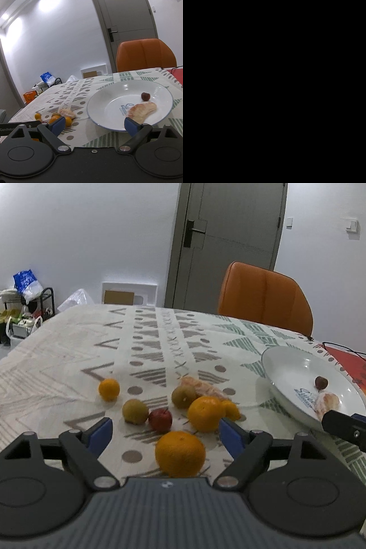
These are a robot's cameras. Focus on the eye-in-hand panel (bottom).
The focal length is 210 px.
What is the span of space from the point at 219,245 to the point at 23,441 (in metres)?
1.77

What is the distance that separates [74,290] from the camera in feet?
5.05

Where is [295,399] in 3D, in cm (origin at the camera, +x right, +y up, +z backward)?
(17.2, -5.0, -28.5)

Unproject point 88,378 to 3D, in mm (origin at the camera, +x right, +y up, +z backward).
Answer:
(-119, -16, -247)

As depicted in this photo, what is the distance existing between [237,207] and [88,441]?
185.5cm

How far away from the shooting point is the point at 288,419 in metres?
0.25

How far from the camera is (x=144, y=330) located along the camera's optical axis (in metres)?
0.40

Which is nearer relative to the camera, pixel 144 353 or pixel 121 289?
pixel 144 353

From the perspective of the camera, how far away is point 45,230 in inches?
47.49

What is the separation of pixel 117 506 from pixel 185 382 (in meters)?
0.21

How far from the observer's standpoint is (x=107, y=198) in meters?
1.17

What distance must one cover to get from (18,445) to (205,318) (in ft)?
1.58

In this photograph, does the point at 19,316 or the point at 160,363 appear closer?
the point at 160,363

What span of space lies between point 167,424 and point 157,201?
5.543 ft

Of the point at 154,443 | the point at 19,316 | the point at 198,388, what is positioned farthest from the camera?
the point at 19,316

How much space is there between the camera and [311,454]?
0.251ft

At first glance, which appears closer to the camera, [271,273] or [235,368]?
[235,368]

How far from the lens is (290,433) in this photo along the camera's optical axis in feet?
0.75

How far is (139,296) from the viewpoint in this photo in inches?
63.85

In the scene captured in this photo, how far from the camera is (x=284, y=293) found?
0.80 metres

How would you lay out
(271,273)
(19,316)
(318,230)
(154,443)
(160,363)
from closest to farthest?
(154,443)
(160,363)
(271,273)
(318,230)
(19,316)

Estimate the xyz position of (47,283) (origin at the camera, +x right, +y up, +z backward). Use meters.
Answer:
(-1.184, 0.743, -1.461)

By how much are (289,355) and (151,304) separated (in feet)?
4.86
